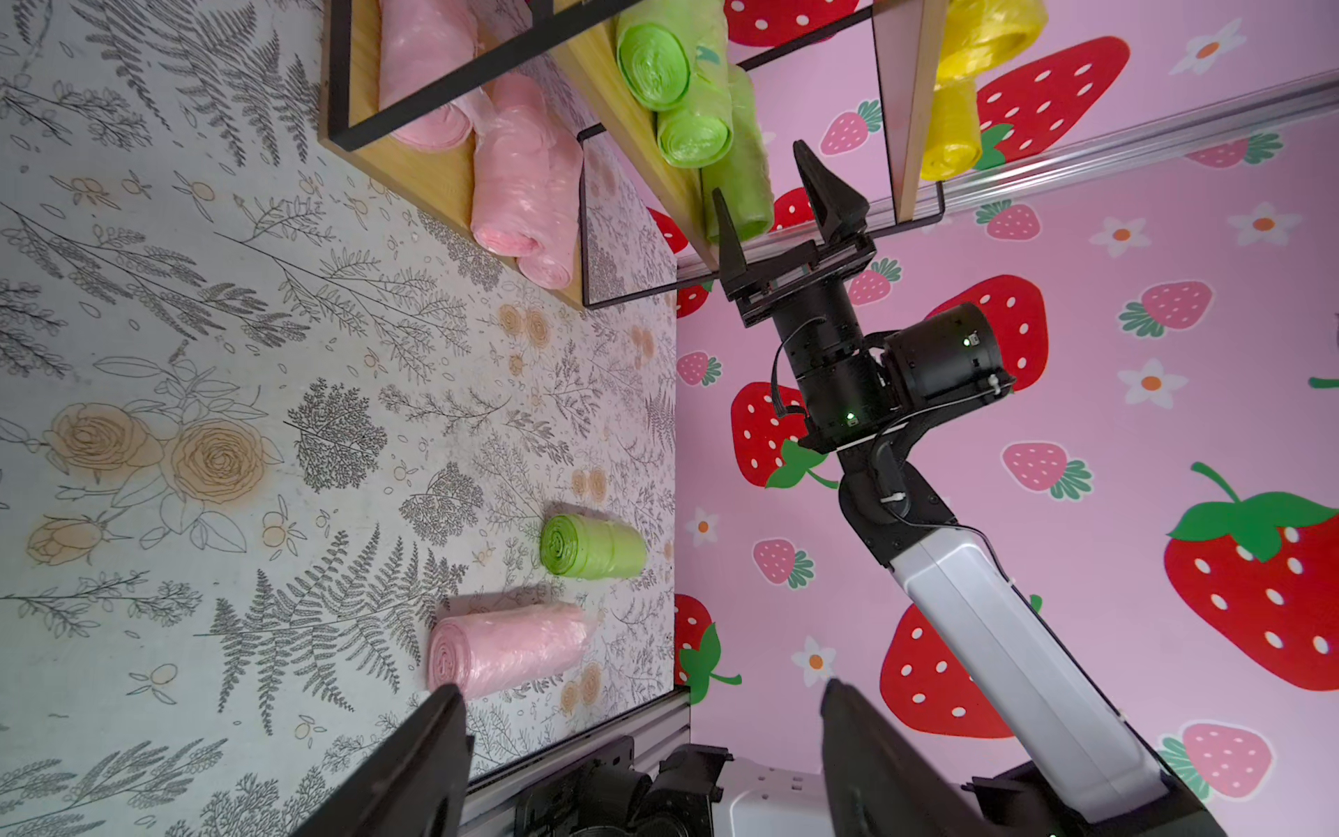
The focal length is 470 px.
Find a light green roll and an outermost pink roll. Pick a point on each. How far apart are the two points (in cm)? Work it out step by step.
Light green roll: pixel (648, 30), depth ≈ 26.6 cm
Outermost pink roll: pixel (490, 652), depth ≈ 31.8 cm
Gap across the image ≈ 37.0 cm
Depth gap = 31.8 − 26.6 = 5.2 cm
Total distance = √(gap across the image² + depth gap²) = √(37.0² + 5.2²) = 37.4 cm
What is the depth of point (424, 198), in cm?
34.4
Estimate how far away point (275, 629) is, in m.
0.243
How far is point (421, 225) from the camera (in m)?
0.350
